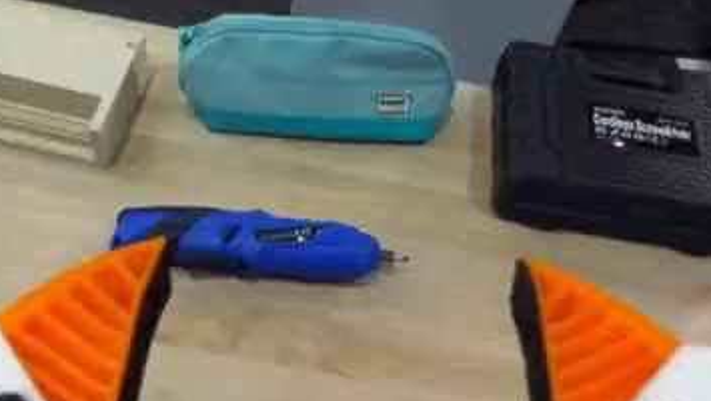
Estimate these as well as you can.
Can you tell how much farther the camera is from pixel (457,59) than from pixel (5,209)?
Answer: Approx. 1.091 m.
For this image, determine the depth of the black case @ (627,145).
Answer: Approx. 0.613 m.
dist the black case @ (627,145) to pixel (61,357)?
Answer: Approx. 0.558 m.
how far away is pixel (195,169) from the camera in this shot
Answer: Approx. 0.622 m.
Need the farther of pixel (305,129) and pixel (455,3) from the camera.
Answer: Pixel (455,3).
Could you tell me how far apart pixel (5,209) and pixel (457,59) really are?
Answer: Approx. 1.248 m.
depth of pixel (61,357)
Answer: Approx. 0.136 m.
Quick one: depth of pixel (547,187)?
Answer: Approx. 0.597 m.
